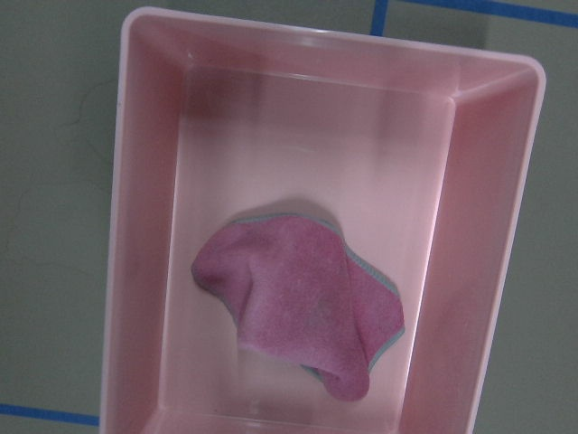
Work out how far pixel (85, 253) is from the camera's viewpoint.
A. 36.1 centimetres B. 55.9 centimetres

A

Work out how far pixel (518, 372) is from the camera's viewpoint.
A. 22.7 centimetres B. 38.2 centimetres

B

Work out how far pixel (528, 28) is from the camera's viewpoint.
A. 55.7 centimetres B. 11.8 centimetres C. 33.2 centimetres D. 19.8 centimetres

C

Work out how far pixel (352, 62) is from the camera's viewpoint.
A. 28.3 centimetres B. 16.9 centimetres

A

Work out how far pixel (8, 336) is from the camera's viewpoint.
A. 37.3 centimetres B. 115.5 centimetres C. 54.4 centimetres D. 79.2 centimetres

A

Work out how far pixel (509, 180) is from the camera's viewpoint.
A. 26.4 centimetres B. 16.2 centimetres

A

